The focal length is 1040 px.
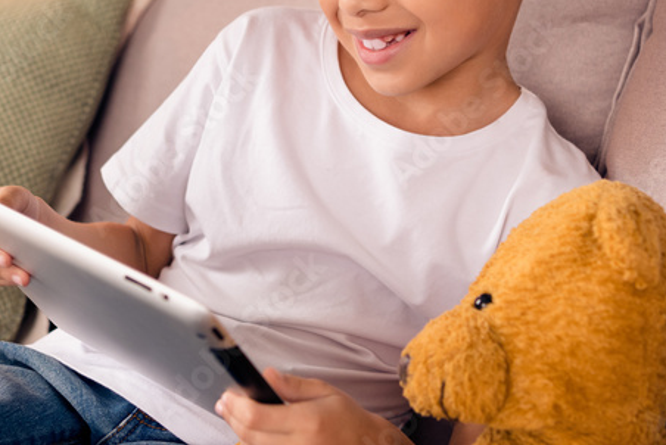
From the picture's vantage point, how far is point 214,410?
0.73m

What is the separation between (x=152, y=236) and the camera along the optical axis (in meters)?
1.05

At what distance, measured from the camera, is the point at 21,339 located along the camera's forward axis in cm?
122

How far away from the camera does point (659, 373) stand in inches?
27.1

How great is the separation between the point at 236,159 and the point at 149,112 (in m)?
0.33

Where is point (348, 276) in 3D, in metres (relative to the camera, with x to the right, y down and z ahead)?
(0.01, 0.05, 0.92)

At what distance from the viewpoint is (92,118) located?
1.30 metres

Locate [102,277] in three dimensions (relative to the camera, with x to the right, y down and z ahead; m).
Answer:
(-0.14, 0.03, 0.62)

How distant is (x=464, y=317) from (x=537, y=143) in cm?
30

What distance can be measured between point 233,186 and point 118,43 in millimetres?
450

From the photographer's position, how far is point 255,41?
99cm

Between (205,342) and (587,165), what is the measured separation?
1.52ft

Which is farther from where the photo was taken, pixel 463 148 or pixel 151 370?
pixel 463 148

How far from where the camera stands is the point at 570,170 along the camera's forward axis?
903 mm

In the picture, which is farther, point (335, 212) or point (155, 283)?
point (335, 212)

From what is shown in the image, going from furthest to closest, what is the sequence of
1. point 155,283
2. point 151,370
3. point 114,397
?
point 114,397, point 151,370, point 155,283

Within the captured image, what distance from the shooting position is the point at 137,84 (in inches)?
50.8

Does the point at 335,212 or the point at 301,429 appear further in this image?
the point at 335,212

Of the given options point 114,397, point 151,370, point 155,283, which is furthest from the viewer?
point 114,397

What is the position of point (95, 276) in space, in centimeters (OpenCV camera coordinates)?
(-14, 3, 63)

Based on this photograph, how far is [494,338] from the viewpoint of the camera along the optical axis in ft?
2.15

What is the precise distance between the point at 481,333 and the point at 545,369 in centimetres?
5

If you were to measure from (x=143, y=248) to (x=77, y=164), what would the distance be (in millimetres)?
321
